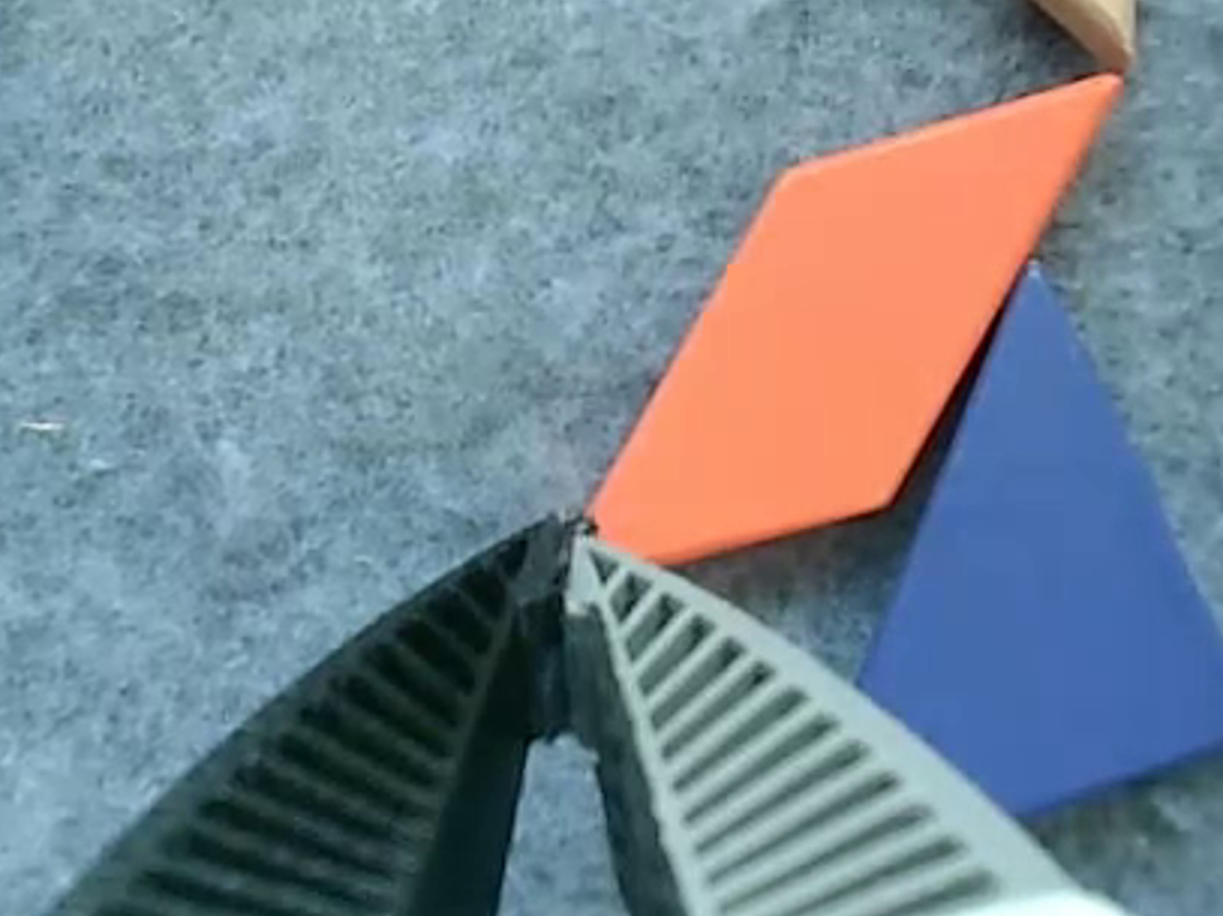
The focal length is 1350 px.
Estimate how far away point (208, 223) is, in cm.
15.8
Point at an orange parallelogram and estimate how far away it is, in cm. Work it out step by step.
Pixel: (815, 373)
Edges: (744, 242), (963, 367)
Apparent size = sqrt((963 - 744)^2 + (367 - 242)^2) = 252 px
True size ≈ 2.5 cm
Distance from the camera = focal length * true size / apparent size = 1350 * 2.5 / 252 = 13.4 cm
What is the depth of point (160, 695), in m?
0.150
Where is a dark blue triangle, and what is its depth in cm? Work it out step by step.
Pixel: (1047, 647)
Edges: (885, 621), (1155, 496)
Apparent size = sqrt((1155 - 885)^2 + (621 - 496)^2) = 298 px
True size ≈ 2.7 cm
Distance from the camera = focal length * true size / apparent size = 1350 * 2.7 / 298 = 12.2 cm
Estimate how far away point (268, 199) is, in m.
0.157
